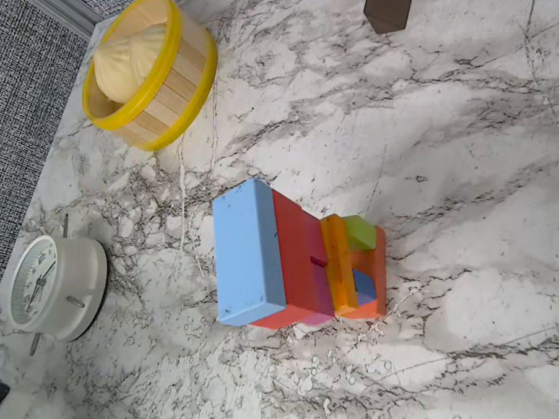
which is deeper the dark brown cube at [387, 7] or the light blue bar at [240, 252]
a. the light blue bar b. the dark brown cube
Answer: b.
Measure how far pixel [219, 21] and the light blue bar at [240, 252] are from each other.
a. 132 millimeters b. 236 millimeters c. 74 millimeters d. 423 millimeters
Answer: d.
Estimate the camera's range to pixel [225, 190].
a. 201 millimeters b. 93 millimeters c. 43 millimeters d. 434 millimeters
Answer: d.
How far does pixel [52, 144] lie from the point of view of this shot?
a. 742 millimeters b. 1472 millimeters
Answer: a.
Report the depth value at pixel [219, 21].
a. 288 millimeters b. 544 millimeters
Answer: b.
